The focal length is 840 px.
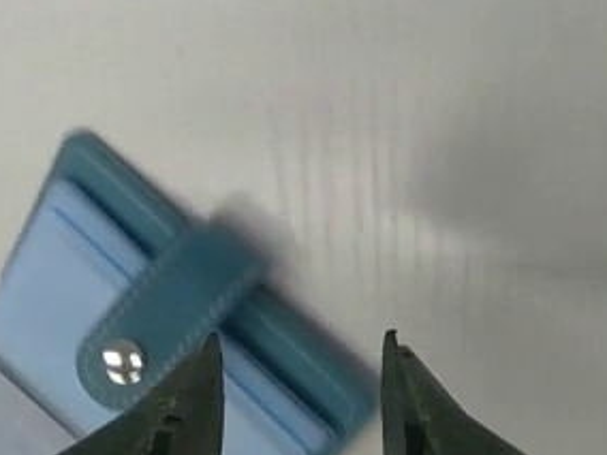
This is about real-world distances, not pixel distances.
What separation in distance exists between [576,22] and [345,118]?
52mm

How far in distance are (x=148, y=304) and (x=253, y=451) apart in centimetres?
4.9

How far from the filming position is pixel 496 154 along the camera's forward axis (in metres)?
0.170

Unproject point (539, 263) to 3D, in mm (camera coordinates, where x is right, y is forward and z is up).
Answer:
(49, 173, -8)

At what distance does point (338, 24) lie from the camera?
6.92 inches

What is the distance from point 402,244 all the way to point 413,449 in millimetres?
88

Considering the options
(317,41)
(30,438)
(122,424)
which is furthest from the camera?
(30,438)

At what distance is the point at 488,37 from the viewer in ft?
0.535

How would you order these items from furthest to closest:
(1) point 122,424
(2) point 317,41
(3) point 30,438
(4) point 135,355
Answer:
1. (3) point 30,438
2. (4) point 135,355
3. (2) point 317,41
4. (1) point 122,424

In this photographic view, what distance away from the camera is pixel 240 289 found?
0.197 metres

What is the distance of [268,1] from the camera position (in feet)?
0.595

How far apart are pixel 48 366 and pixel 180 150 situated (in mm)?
87

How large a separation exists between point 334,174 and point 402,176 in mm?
16

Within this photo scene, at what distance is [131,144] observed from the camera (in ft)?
0.689

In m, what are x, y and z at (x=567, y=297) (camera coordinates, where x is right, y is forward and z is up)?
(0.055, 0.173, -0.015)

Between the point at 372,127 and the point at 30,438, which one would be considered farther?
the point at 30,438

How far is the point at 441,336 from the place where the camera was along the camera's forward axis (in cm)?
18.9

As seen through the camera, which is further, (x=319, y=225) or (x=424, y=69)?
(x=319, y=225)

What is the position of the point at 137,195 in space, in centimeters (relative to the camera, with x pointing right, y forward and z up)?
(-4.1, 21.0, 0.8)

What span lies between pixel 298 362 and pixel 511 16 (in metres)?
0.093

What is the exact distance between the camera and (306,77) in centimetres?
18.3

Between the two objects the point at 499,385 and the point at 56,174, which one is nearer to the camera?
the point at 499,385

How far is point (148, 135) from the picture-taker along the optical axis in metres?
0.207
